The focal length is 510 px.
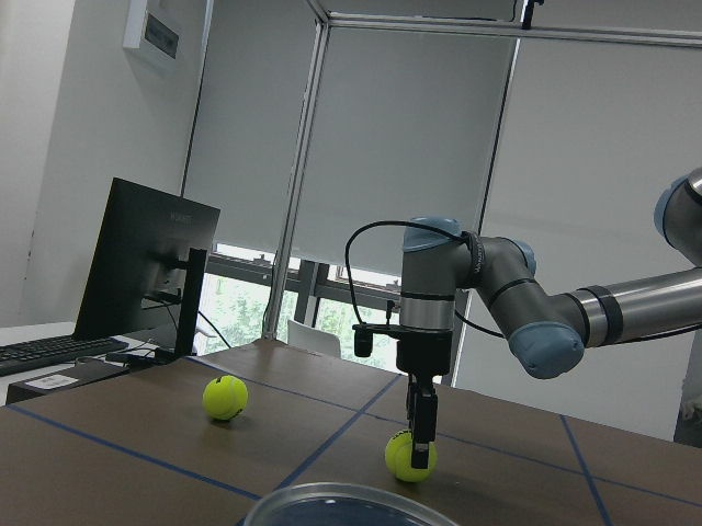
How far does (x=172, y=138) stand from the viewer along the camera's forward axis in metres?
2.813

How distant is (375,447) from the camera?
78.9cm

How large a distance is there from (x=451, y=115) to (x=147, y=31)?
152.9 cm

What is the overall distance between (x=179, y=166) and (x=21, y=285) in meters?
1.139

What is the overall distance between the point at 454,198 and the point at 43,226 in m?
1.869

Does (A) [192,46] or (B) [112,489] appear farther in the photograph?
(A) [192,46]

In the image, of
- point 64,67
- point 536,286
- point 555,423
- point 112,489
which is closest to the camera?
point 112,489

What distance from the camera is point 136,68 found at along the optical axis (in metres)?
2.440

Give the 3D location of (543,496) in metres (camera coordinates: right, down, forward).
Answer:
(0.273, 0.330, 0.722)

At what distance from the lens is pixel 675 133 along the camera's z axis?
221.7cm

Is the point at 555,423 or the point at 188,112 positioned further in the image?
the point at 188,112

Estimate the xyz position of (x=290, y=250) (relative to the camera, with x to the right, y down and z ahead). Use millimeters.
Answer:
(-170, -41, 1420)

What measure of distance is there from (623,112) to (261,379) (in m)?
2.087

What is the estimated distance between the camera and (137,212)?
1029 mm

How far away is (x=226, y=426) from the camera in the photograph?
760 millimetres

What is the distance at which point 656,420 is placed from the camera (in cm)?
217.5

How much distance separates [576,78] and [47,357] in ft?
7.703

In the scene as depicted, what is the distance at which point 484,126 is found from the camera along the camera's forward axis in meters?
2.557

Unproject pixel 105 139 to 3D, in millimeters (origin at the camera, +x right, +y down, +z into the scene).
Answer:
(-1122, -575, 2328)

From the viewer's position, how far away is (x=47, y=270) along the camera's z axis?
7.039 ft

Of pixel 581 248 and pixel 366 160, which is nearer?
pixel 581 248

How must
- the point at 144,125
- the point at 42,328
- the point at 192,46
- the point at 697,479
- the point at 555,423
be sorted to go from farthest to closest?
the point at 192,46 → the point at 144,125 → the point at 42,328 → the point at 555,423 → the point at 697,479

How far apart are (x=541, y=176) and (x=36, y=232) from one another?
2.192 metres
